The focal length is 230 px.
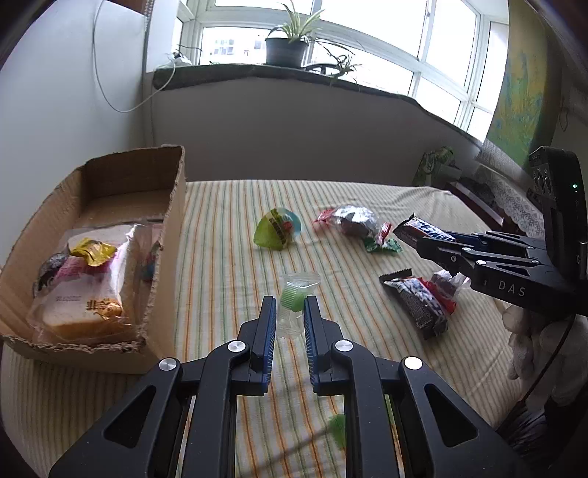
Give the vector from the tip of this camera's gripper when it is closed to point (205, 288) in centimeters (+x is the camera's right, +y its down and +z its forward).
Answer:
(-7.0, 0.2, 4.7)

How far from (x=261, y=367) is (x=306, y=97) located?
734 mm

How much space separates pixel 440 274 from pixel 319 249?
0.433ft

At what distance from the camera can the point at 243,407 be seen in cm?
11.2

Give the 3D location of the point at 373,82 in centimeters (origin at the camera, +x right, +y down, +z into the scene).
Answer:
(60.5, -116.4, 124.6)

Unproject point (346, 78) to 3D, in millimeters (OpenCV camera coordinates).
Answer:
(187, -542, 576)

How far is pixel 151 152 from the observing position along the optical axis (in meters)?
0.235

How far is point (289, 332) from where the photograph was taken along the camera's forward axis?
0.402 ft

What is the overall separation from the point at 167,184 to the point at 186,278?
15.8 centimetres

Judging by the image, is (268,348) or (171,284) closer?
(268,348)

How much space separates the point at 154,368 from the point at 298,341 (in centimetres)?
11.2

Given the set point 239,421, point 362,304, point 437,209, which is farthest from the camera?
point 437,209

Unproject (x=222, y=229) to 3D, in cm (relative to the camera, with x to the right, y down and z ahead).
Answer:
(-7.1, -1.6, 23.4)

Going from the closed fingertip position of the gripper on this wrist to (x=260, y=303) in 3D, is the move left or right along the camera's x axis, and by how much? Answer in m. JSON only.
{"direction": "left", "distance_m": 0.023}

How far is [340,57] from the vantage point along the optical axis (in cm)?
52.1

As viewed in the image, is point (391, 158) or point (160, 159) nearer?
point (160, 159)

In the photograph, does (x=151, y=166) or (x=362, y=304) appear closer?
(x=362, y=304)

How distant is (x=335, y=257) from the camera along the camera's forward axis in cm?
23.0

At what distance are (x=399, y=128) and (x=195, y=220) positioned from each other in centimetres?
84.2

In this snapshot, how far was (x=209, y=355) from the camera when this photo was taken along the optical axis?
7.3 cm

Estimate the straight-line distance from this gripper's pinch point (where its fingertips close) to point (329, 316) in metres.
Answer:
0.062

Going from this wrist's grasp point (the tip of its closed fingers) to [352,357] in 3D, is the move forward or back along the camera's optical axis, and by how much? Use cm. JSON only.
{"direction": "back", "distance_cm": 5.9}

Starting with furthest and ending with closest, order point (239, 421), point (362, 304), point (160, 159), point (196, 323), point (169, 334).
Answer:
point (160, 159), point (362, 304), point (196, 323), point (169, 334), point (239, 421)

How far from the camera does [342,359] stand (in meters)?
0.074

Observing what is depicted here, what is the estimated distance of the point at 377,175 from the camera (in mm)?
862

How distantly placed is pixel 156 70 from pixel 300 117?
49.0 centimetres

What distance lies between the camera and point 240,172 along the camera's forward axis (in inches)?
28.77
